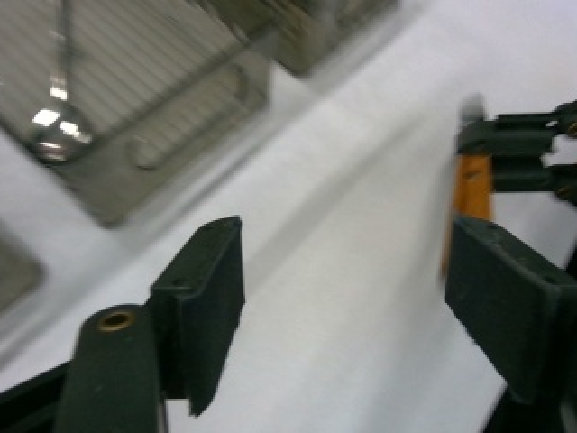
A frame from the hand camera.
Question: I want to know how far point (550, 304) is from the camera.
1: 0.03 m 2: 0.02 m 3: 0.12 m 4: 0.06 m
Answer: 4

Question: how much further is point (448, 370) than the orange-brown handle at (473, 193) from the cam
1: 0.03 m 2: 0.06 m 3: 0.12 m 4: 0.02 m
Answer: 2

Question: Point (307, 103) closer than 0.2 m to the lens?
1: No 2: Yes
Answer: 1

Question: Estimate the true distance between the orange-brown handle at (473, 193) and point (500, 36).
1: 0.28 m 2: 0.53 m
Answer: 1

Question: Estimate the true distance between point (177, 47) and point (448, 370).
1: 0.30 m 2: 0.61 m
Answer: 1

Question: depth check: point (177, 47) beyond point (118, 210)?
1: Yes 2: No
Answer: 1

Question: what is distance of point (325, 228) to the camera
1: 0.38 m 2: 0.26 m
Answer: 2

